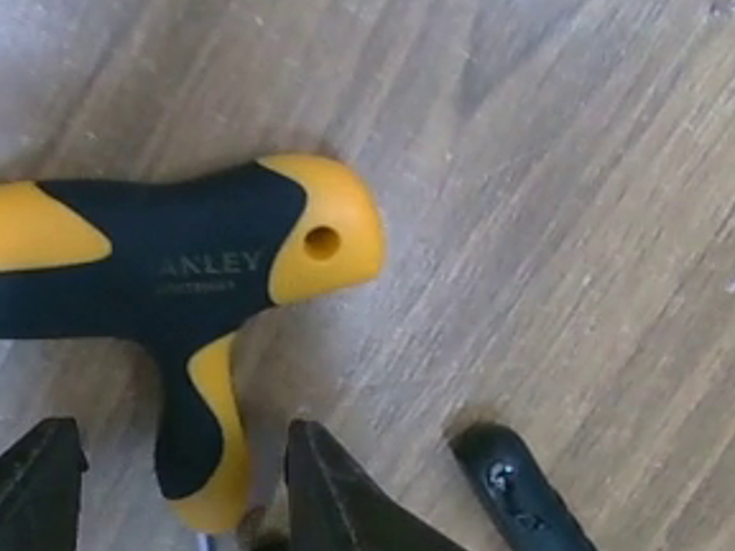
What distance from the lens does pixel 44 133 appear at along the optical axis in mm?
136

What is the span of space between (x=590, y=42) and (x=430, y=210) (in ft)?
0.106

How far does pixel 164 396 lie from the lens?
0.456ft

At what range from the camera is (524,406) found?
16.3 cm

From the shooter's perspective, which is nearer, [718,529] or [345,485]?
[345,485]

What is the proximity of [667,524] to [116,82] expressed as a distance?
116 mm

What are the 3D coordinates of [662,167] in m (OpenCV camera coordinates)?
(0.043, -0.016, 0.156)

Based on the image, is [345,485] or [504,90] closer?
[345,485]

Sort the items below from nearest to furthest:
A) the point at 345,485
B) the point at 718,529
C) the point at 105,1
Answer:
the point at 345,485
the point at 105,1
the point at 718,529

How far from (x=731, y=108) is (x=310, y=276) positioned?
68mm

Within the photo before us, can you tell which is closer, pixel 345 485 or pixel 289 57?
pixel 345 485

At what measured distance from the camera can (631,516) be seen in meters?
0.173

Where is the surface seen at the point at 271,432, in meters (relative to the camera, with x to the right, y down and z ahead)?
(-0.015, 0.025, 0.156)

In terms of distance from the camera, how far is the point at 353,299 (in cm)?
15.2

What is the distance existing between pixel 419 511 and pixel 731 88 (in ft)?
0.261

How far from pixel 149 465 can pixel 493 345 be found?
0.057 m

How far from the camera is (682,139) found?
155 millimetres

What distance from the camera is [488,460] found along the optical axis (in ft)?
0.512

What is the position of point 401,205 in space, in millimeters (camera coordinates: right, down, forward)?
(5, -10, 149)

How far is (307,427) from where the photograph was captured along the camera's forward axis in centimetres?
13.8

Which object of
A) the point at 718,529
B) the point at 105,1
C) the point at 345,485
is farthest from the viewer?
the point at 718,529

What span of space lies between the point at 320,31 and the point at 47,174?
0.141 ft

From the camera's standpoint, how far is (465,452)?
159mm
